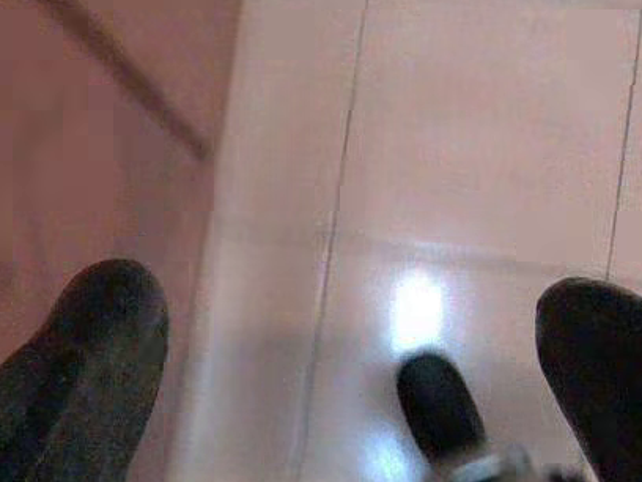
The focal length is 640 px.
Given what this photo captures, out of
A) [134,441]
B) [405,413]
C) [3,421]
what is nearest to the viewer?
[3,421]

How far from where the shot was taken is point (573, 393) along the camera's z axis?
91 millimetres

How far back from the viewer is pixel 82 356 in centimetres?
7.5

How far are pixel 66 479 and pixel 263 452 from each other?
0.62 m

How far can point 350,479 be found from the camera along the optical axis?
64.3 cm

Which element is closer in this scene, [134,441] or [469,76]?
[134,441]

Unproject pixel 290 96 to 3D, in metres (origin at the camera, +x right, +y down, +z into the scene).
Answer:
(-0.033, -0.154, 0.697)

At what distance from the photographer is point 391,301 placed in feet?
2.17

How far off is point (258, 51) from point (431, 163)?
0.22m

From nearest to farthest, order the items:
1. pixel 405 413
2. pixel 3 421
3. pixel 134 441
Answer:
pixel 3 421
pixel 134 441
pixel 405 413

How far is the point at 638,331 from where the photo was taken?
0.08 metres

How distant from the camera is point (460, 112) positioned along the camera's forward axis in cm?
67.8

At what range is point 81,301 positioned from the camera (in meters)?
0.09

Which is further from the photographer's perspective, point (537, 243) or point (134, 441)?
point (537, 243)

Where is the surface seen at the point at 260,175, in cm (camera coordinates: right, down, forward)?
(-6.5, -7.0, 69.2)

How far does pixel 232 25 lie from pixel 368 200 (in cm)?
22.8

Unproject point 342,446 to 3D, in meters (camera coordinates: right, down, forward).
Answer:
(0.023, 0.214, 0.649)

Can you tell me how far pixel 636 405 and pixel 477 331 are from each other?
0.59 metres

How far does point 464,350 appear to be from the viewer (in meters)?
0.65

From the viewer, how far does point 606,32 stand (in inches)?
26.48

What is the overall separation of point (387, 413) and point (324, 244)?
0.616ft

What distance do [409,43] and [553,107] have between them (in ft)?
0.54
